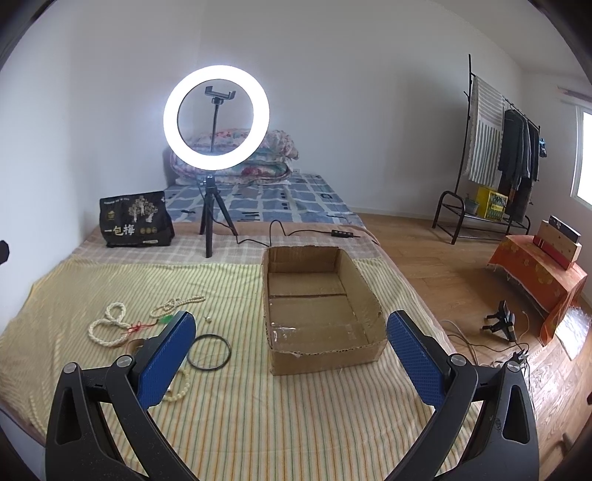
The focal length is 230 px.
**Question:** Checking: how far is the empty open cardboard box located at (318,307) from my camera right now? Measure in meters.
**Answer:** About 0.407 m

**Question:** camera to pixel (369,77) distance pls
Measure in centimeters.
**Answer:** About 136.8 cm

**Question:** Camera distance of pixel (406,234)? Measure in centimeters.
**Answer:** About 160.8 cm

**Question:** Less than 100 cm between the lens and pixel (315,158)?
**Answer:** No

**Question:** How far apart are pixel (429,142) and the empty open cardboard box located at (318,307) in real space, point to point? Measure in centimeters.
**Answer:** About 199.5 cm

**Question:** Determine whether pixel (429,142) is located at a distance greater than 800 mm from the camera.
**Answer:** Yes

